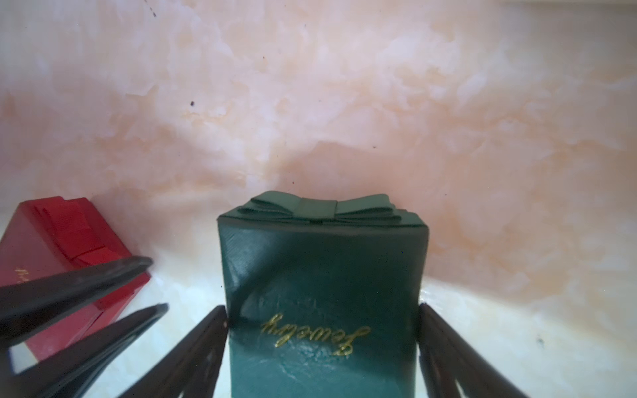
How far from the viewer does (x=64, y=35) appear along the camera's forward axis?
0.15 m

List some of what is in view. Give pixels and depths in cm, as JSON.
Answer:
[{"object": "red box", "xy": [58, 241], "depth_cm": 13.7}, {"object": "dark green jewelry box", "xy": [320, 268], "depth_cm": 8.1}]

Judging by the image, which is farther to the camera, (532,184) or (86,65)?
(86,65)

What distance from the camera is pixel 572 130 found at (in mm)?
98

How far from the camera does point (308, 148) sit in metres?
0.13

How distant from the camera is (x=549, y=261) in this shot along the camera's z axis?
0.11m

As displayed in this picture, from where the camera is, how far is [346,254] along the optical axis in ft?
0.26

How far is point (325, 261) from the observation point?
0.262 feet

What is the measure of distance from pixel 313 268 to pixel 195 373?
5.3cm

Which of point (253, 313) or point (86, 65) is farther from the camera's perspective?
point (86, 65)

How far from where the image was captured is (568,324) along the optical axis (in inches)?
4.29

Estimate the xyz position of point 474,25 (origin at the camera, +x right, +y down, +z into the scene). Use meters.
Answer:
(0.070, -0.070, 0.100)

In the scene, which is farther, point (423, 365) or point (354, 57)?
point (354, 57)

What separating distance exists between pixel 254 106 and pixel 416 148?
0.09m

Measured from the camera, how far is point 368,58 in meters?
0.11

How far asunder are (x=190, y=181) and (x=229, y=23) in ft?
0.30

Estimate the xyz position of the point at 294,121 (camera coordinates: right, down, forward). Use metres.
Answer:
(-0.014, -0.037, 0.125)

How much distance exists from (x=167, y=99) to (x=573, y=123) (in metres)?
0.21
